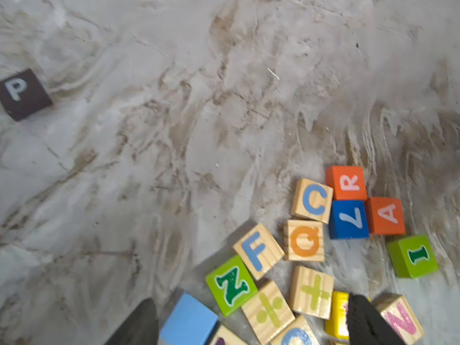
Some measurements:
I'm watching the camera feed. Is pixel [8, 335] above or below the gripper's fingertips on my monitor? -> In the image, pixel [8, 335] is below the gripper's fingertips.
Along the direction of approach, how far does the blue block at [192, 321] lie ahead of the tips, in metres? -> About 0.07 metres, forward only.
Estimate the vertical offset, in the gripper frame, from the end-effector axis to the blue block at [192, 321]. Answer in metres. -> Move 0.11 metres down.
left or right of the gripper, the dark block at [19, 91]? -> Left, that's it.
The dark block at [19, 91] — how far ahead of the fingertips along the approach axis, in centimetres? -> Looks like 16 centimetres.
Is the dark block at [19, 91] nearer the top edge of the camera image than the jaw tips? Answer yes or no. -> Yes.
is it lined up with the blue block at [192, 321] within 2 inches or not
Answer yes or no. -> no
